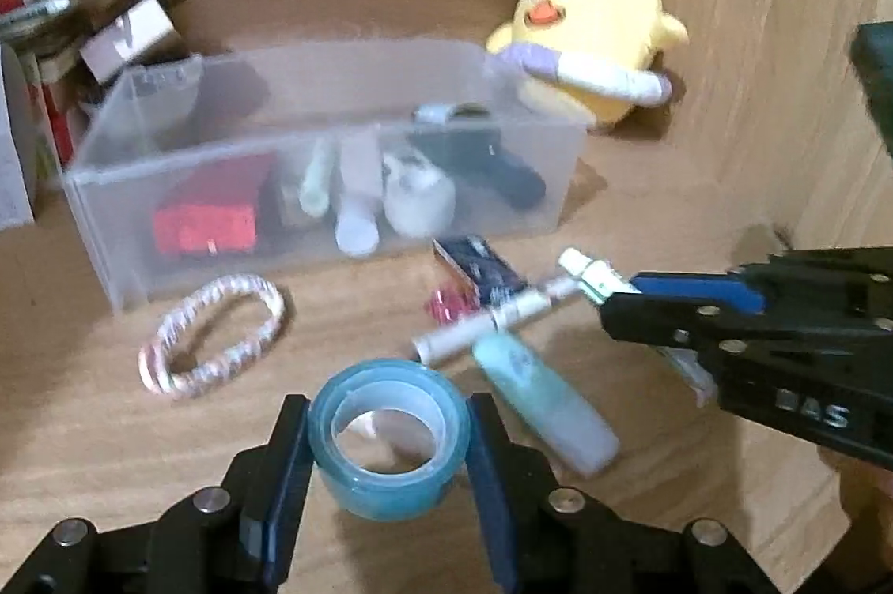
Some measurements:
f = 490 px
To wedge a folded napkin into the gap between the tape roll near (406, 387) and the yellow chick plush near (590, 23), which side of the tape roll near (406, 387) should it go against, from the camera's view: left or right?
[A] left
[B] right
B
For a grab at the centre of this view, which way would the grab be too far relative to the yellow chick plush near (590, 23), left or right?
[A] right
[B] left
B
